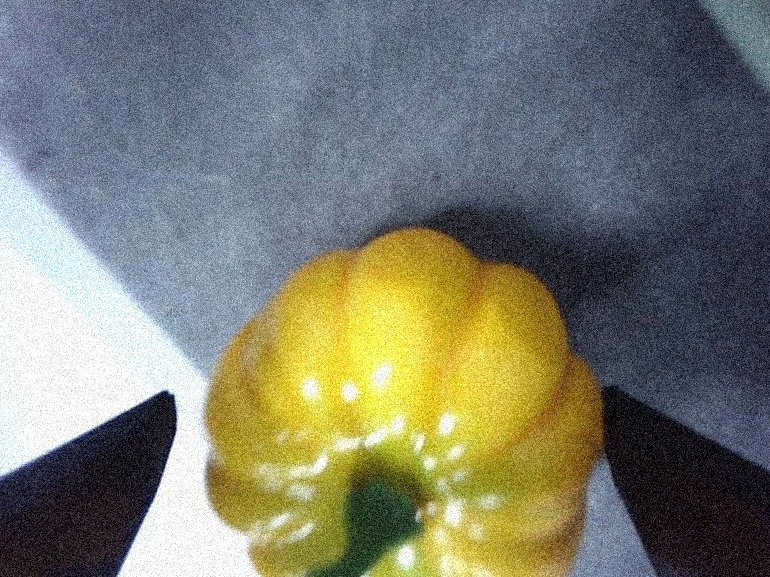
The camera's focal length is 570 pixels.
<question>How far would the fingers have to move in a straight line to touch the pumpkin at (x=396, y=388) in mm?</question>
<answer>Around 31 millimetres.</answer>
